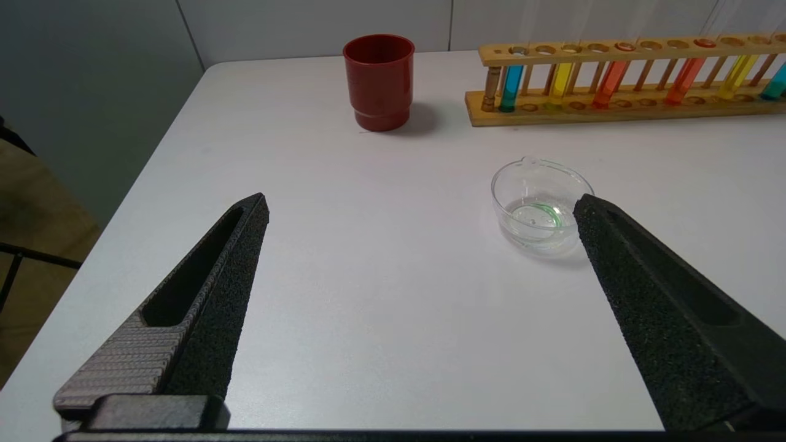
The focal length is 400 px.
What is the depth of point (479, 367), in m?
0.287
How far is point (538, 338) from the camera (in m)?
0.299
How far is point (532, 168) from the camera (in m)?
0.385
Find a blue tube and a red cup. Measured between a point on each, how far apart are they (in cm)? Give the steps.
Blue tube: pixel (514, 69), depth ≈ 44.8 cm
Red cup: pixel (377, 54), depth ≈ 48.8 cm
Difference in the image plane ≈ 15.9 cm
Depth difference = 48.8 - 44.8 = 4.0 cm
Total distance = √(difference in the image plane² + depth difference²) = √(15.9² + 4.0²) = 16.4 cm
